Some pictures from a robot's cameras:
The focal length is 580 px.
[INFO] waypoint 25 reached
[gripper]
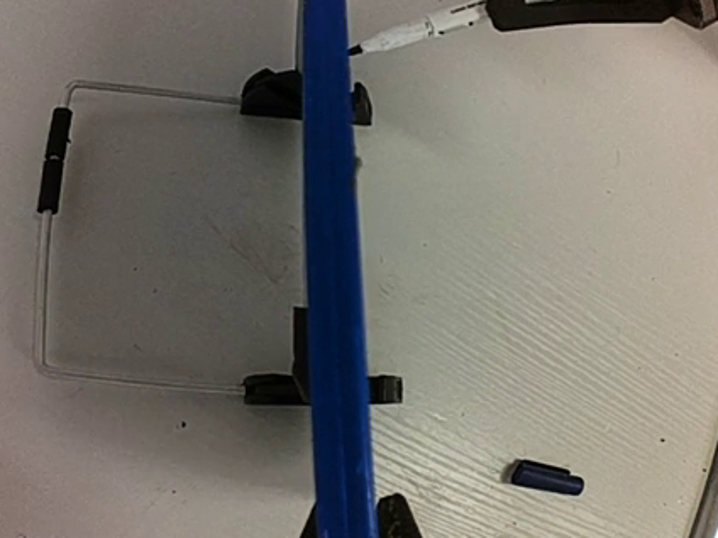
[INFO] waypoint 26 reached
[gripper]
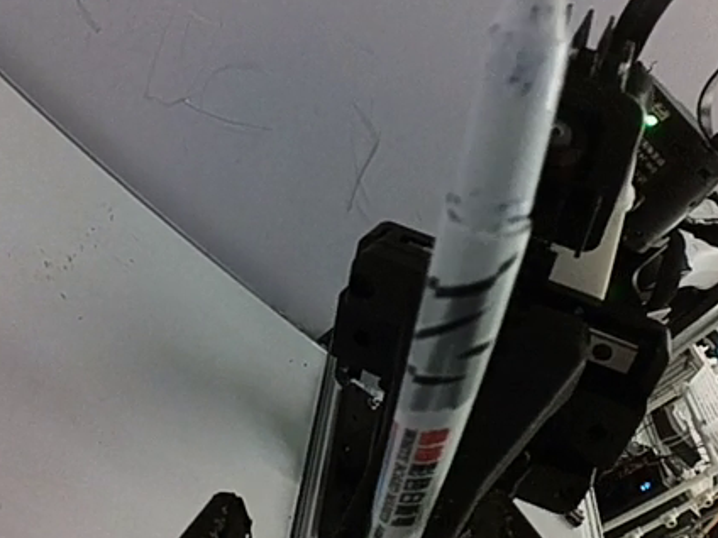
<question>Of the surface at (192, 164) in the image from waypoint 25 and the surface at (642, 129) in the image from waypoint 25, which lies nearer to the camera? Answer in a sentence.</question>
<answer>The surface at (192, 164) in the image from waypoint 25 is in front.</answer>
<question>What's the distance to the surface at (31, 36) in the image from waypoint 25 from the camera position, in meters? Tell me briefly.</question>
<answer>Looks like 0.288 m.</answer>
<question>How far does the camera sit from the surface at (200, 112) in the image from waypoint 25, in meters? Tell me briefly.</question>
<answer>About 0.301 m.</answer>
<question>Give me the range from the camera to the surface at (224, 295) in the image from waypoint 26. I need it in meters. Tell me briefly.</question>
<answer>Maybe 0.600 m.</answer>
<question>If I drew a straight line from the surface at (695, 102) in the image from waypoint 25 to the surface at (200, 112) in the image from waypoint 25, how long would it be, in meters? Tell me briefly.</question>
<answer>About 0.395 m apart.</answer>
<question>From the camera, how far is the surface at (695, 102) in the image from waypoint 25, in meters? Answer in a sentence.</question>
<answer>It's roughly 0.418 m from the lens.</answer>
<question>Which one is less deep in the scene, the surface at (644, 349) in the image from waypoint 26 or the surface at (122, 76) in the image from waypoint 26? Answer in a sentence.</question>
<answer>I'd say the surface at (644, 349) in the image from waypoint 26.</answer>
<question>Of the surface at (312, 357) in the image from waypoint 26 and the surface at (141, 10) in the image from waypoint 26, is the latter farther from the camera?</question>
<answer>no</answer>
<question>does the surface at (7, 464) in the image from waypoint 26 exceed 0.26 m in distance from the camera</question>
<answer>yes</answer>
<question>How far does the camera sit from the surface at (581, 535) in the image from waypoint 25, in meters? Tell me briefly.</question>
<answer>Estimated at 0.282 m.</answer>
